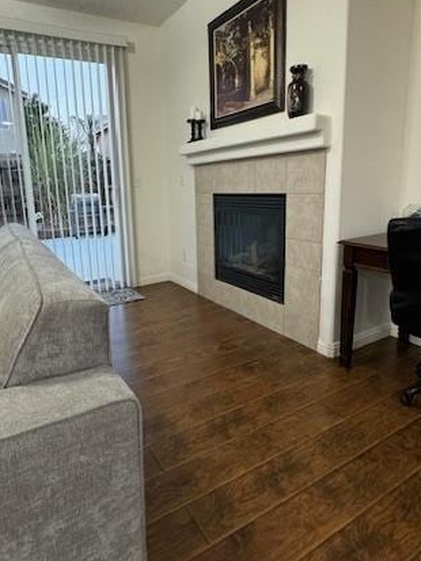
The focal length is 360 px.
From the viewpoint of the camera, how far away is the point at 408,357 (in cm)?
233

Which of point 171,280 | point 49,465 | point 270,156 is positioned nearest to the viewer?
point 49,465

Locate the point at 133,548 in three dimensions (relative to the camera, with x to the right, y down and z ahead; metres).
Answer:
(-0.16, 0.55, 0.79)

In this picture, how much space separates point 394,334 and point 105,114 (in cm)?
294

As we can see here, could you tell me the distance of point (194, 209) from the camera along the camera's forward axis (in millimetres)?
3317

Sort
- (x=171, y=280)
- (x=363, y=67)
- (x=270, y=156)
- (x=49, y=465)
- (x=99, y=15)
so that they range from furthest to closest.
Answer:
1. (x=171, y=280)
2. (x=99, y=15)
3. (x=270, y=156)
4. (x=363, y=67)
5. (x=49, y=465)

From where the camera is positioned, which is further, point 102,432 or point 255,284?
point 255,284

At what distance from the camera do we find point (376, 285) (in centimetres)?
242

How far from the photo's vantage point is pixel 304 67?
6.50 feet

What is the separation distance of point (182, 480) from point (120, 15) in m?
3.55

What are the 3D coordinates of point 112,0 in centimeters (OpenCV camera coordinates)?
(-81, -232, 270)

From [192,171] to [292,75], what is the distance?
4.53 feet

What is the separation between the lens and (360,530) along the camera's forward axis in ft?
4.11

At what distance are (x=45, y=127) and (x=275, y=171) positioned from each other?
6.56 ft

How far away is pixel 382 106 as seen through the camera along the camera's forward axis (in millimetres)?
2090

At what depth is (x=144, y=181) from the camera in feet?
11.6

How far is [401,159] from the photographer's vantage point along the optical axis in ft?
7.47

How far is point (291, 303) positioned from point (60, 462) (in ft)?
6.57

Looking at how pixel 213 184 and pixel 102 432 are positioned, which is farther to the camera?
pixel 213 184

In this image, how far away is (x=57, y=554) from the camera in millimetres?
688

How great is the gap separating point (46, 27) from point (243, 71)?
5.52 ft

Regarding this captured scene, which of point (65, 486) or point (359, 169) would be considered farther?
point (359, 169)

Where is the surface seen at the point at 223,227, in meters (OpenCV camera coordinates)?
(0.09, -0.46, 3.01)
